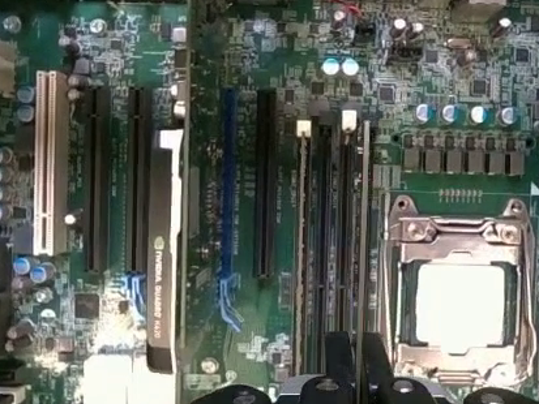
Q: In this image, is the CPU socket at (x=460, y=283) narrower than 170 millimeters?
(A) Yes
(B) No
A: (A) Yes
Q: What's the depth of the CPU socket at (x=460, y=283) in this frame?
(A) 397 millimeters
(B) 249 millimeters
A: (B) 249 millimeters
